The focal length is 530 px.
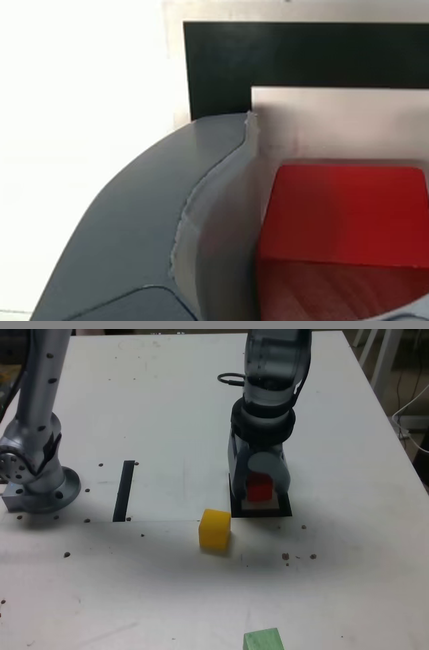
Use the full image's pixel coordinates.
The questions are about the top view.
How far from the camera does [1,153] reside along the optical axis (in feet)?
0.568

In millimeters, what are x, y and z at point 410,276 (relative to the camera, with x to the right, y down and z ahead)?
(43, 25, 111)

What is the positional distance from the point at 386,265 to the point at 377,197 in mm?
22

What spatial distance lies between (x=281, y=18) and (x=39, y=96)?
7.6 cm

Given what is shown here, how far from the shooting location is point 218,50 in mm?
145

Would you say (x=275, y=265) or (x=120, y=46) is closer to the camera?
(x=275, y=265)

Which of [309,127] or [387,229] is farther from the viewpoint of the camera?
[309,127]

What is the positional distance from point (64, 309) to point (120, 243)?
1.4 cm

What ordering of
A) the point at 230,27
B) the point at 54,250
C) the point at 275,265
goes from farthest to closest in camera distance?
the point at 54,250 > the point at 230,27 > the point at 275,265

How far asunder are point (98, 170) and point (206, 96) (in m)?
0.044

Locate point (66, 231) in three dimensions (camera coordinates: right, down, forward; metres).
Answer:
(-0.050, 0.024, 0.184)

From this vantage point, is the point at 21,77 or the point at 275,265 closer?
the point at 275,265

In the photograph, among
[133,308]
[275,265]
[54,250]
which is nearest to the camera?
[133,308]

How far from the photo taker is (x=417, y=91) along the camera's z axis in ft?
0.461

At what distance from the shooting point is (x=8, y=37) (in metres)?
0.154

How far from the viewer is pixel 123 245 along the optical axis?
3.40 inches

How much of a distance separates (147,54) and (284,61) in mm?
38

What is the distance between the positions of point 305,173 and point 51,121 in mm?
80

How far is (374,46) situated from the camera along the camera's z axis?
5.40 inches

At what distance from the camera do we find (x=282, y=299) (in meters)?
0.122

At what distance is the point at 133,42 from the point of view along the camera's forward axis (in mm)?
148

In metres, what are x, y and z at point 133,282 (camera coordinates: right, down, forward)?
(-0.012, 0.018, 0.079)

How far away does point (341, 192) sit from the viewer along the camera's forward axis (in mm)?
130
